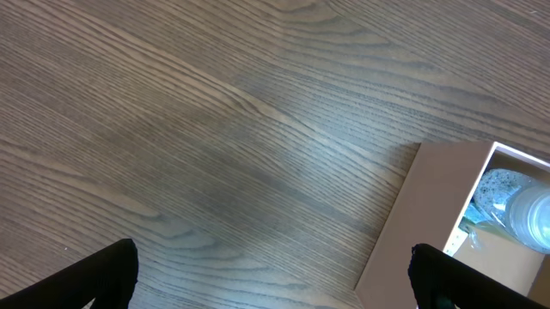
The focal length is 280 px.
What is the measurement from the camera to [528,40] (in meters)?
0.306

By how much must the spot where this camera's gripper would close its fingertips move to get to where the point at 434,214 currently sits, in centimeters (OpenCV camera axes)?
(13.8, 1.7, 14.6)

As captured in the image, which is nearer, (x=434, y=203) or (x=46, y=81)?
(x=434, y=203)

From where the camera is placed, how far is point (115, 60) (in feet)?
0.982

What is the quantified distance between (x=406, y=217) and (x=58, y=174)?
0.374m

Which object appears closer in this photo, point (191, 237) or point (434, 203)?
point (434, 203)

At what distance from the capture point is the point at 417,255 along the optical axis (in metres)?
0.091

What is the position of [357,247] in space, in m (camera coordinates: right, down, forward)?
(0.090, 0.103, 0.312)

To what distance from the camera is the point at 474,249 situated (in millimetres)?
312

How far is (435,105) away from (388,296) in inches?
8.15

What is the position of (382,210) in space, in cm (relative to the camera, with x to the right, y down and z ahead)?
(11.9, 6.2, 31.1)

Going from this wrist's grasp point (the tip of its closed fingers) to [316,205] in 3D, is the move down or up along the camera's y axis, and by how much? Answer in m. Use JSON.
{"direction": "down", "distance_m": 0.022}

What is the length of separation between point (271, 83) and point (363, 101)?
0.340 feet

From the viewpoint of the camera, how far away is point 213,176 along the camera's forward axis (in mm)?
306

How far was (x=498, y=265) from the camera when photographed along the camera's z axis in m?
0.313

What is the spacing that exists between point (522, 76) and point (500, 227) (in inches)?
7.99

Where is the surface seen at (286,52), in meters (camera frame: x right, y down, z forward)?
(0.011, -0.111, 0.302)

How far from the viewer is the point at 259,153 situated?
306 millimetres

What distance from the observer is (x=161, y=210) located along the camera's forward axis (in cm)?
30.6

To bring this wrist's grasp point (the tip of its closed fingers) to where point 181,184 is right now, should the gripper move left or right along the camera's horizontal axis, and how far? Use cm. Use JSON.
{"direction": "left", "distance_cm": 10.3}

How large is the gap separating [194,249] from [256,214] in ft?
0.260

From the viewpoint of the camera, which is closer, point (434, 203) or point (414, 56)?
point (434, 203)

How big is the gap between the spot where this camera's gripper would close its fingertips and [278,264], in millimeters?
233

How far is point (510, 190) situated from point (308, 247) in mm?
190

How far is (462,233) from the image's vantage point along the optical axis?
311mm
